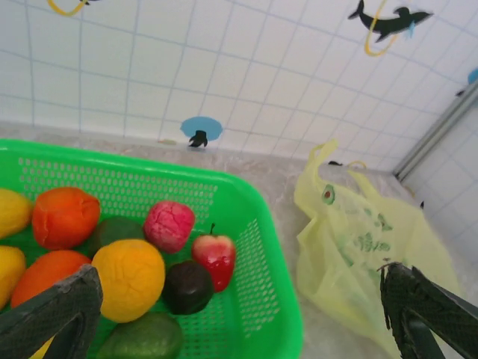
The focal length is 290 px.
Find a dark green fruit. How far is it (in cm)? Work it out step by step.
Pixel: (188, 291)
Opposite edges: (180, 263), (193, 312)
Apparent span = √((193 − 180)² + (312 − 263)²) = 51 px
Actual span ≈ 5.7 cm
Distance from the camera = focal length × actual span ÷ apparent span = 290 × 5.7 ÷ 51 = 32.4 cm
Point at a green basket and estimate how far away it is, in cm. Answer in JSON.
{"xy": [251, 321], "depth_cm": 34.2}
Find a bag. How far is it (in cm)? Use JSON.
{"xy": [355, 233], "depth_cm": 46.7}
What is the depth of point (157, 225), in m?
0.364
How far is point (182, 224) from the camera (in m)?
0.374
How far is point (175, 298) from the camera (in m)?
0.322
